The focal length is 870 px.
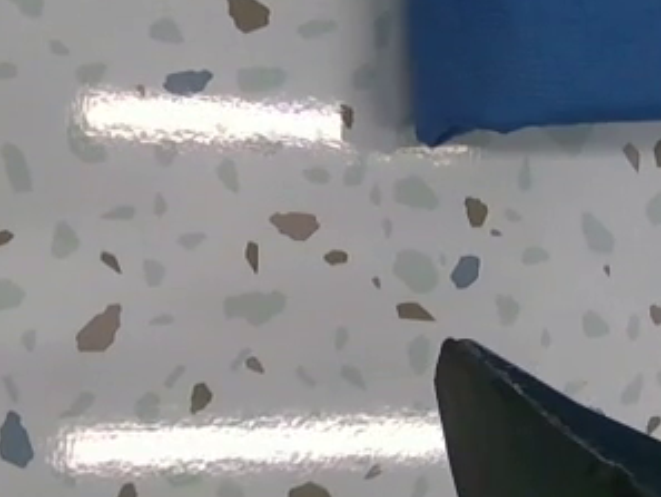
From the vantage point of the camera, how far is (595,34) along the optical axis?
0.32 meters

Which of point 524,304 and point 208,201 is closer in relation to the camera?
point 208,201

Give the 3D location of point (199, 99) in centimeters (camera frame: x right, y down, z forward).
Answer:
(-5.3, -6.0, 34.1)

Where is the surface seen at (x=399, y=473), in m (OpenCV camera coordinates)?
(0.028, 0.096, 0.380)

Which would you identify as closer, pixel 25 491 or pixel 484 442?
pixel 484 442

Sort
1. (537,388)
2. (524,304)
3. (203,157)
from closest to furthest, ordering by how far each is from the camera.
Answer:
(537,388) < (203,157) < (524,304)

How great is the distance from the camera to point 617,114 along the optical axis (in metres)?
0.32

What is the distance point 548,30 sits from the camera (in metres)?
0.31

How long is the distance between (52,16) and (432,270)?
0.618 ft

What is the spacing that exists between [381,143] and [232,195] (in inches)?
2.67

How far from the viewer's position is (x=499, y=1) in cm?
31.1

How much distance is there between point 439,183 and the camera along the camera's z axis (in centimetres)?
37.9

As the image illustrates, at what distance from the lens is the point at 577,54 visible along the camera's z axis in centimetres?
31.5

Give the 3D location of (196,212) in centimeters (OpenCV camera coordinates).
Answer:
(-5.4, -1.4, 34.3)

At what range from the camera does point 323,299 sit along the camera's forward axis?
1.193 ft

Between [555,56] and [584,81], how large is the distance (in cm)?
1.4

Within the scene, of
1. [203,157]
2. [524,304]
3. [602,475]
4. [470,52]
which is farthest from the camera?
[524,304]

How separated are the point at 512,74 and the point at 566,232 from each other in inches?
4.36

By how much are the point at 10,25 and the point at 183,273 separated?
0.12 metres

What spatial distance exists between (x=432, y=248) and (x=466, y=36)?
10.0 centimetres

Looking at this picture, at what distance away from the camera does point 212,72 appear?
0.34 m

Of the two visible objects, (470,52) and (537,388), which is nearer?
(537,388)

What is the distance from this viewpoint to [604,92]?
318mm
